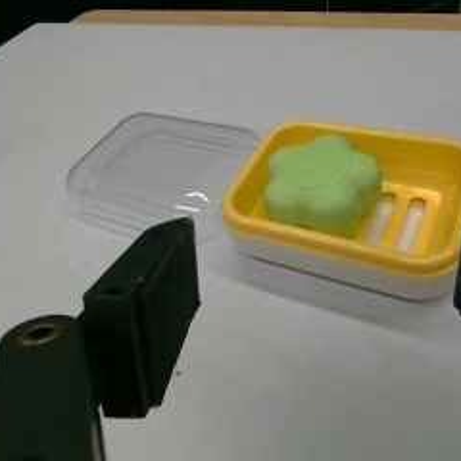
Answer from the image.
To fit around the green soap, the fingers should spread 0.062 m.
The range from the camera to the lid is 0.315 m.
